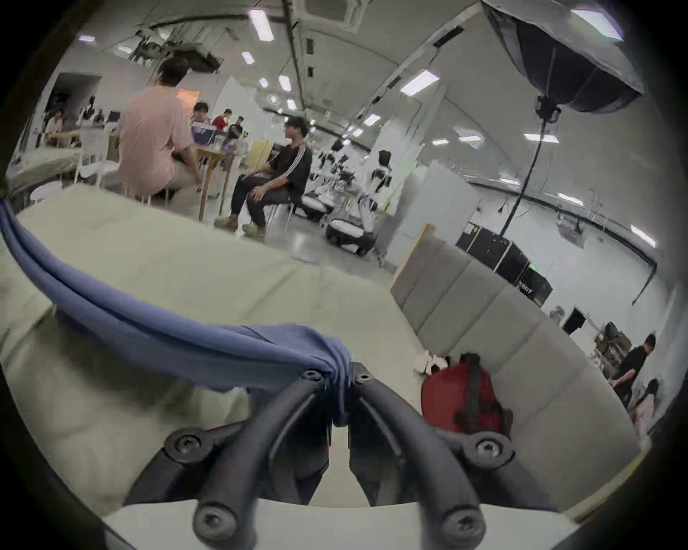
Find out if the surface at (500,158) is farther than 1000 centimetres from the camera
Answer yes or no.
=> no
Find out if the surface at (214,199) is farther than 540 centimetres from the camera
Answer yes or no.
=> no
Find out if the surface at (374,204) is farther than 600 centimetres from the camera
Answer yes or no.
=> no
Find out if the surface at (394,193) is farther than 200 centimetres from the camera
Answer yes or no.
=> yes
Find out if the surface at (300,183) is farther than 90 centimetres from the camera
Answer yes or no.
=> yes
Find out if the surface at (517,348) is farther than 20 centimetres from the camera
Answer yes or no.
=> yes
